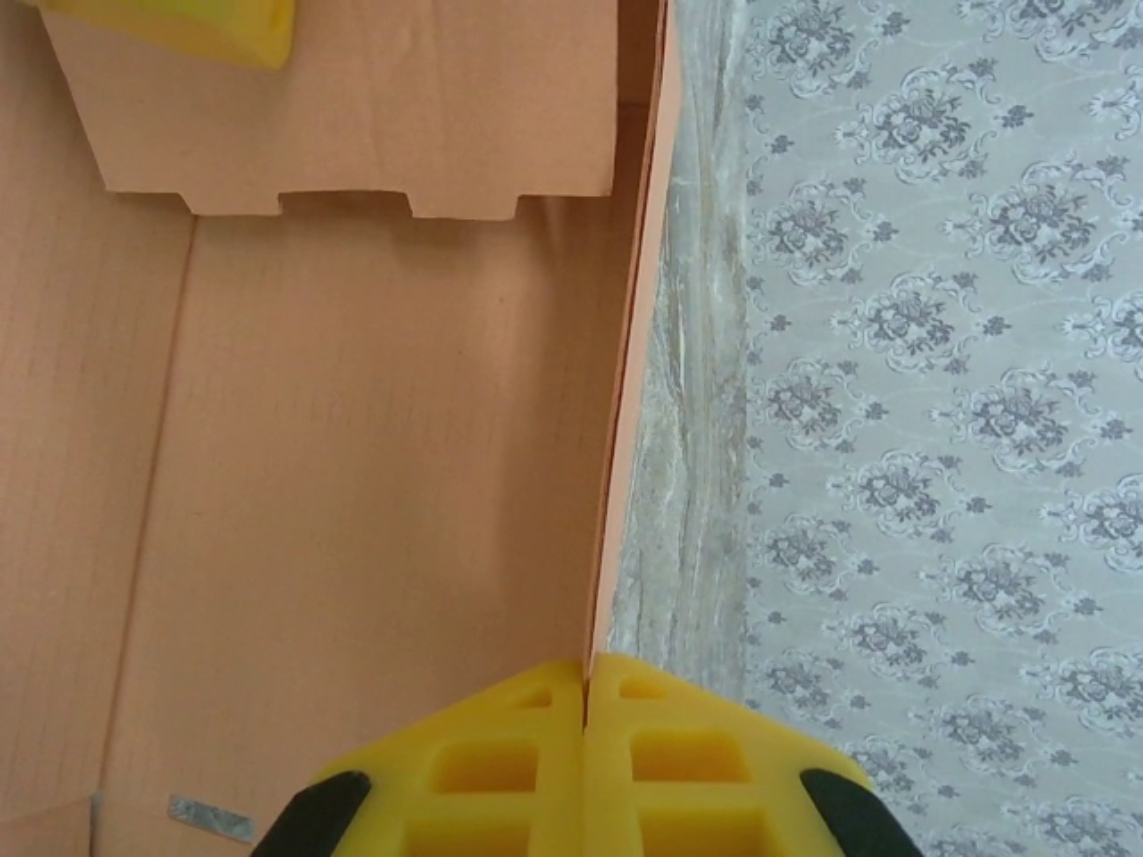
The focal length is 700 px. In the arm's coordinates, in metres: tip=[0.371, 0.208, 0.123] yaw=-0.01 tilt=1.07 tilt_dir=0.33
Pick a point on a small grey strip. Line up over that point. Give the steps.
Small grey strip: at (197, 813)
Going straight down, the gripper lands at: (203, 585)
Offset right in the image: about -0.008 m
Offset up in the image: about -0.045 m
Image right, in the arm's axes = (cos(yaw), sin(yaw)) = (cos(-0.01), sin(-0.01)) = (1.000, -0.010)
Image up, in the arm's axes = (-sin(yaw), cos(yaw)) = (0.010, 1.000)
Move = offset right * image right + offset up * image up = -0.008 * (1.000, -0.010) + (-0.045) * (0.010, 1.000) = (-0.008, -0.045) m
Goal = tip + move = (0.371, 0.208) + (-0.008, -0.045) = (0.363, 0.163) m
Length of the move = sqrt((-0.008)^2 + (-0.045)^2) = 0.046 m
Lined up before the move (within 0.02 m)? 0.046 >= 0.02, so no
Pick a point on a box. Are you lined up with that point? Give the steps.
Box: at (315, 445)
Going straight down, the gripper lands at: (203, 585)
Offset right in the image: about 0.015 m
Offset up in the image: about 0.027 m
Image right, in the arm's axes = (cos(yaw), sin(yaw)) = (cos(-0.01), sin(-0.01)) = (1.000, -0.010)
Image up, in the arm's axes = (-sin(yaw), cos(yaw)) = (0.010, 1.000)
Move = offset right * image right + offset up * image up = 0.015 * (1.000, -0.010) + 0.027 * (0.010, 1.000) = (0.015, 0.027) m
Goal = tip + move = (0.371, 0.208) + (0.015, 0.027) = (0.386, 0.235) m
Length of the move = sqrt(0.015^2 + 0.027^2) = 0.031 m
Lined up (within 0.02 m)? 0.031 >= 0.02, so no
